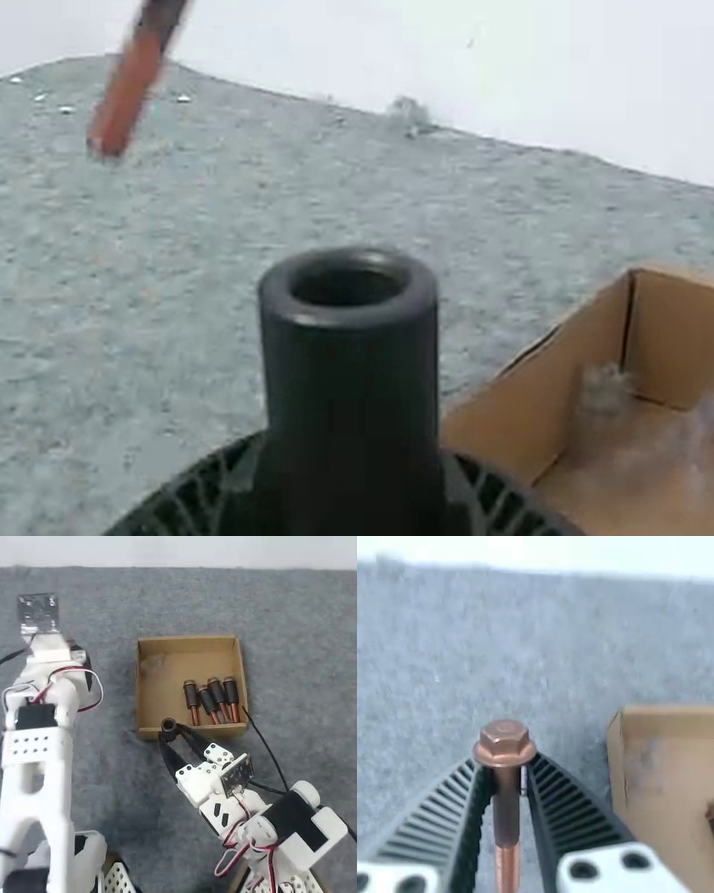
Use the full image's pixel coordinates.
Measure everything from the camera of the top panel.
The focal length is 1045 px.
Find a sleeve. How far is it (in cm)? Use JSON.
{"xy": [352, 379], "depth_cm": 10.2}
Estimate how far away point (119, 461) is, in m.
0.30
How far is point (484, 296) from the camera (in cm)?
40.1
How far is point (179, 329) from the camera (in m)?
0.37
